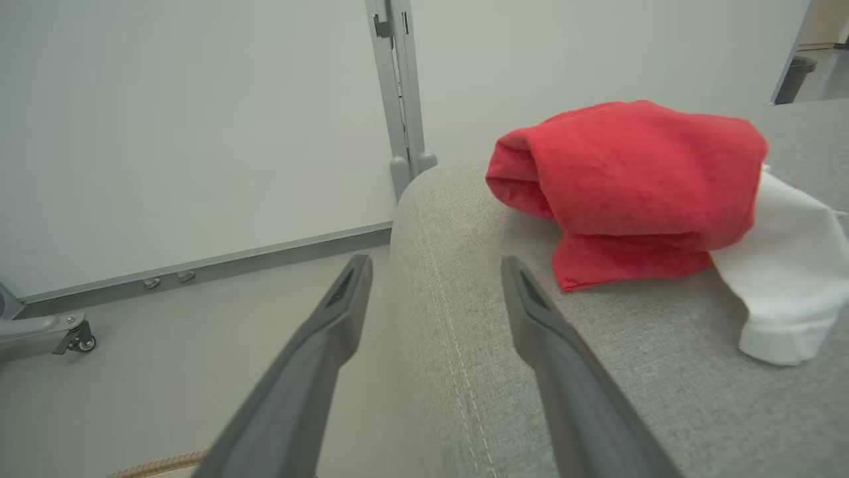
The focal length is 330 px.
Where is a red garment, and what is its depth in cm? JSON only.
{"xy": [638, 171], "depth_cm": 14.5}
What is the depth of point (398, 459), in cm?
44.3
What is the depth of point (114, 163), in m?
0.613
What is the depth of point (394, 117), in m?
0.675
